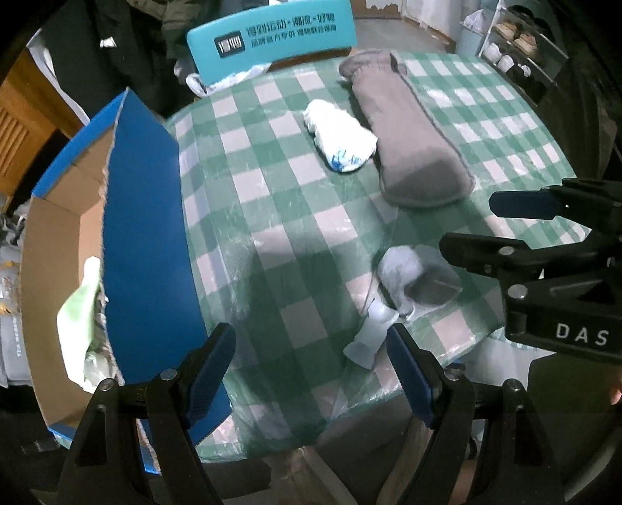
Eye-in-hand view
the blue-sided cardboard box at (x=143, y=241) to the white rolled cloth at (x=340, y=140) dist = 7.3 inches
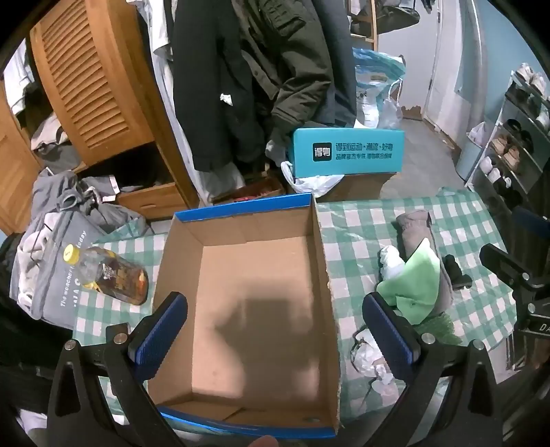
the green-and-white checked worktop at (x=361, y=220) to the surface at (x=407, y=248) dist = 4.4 inches
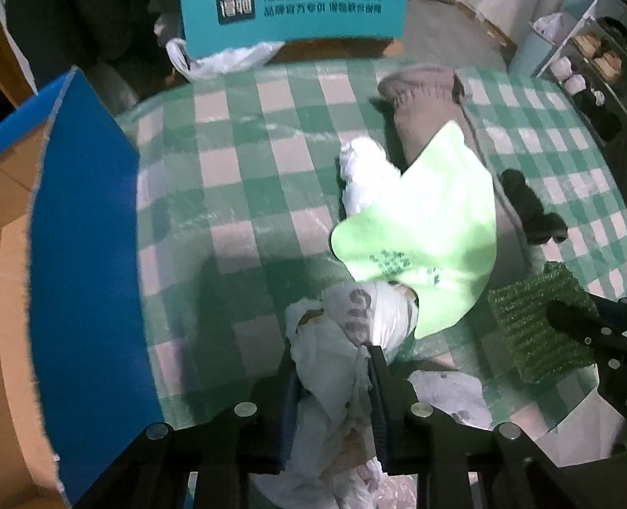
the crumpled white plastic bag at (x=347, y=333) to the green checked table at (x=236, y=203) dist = 5.3 inches
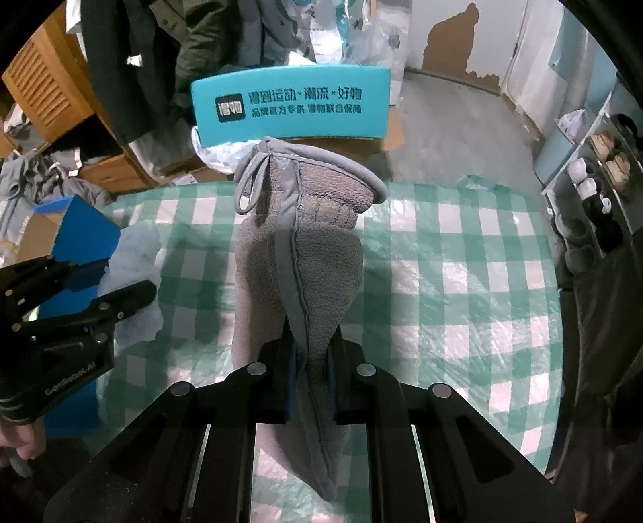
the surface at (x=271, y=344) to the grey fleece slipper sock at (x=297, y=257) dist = 1.4 inches
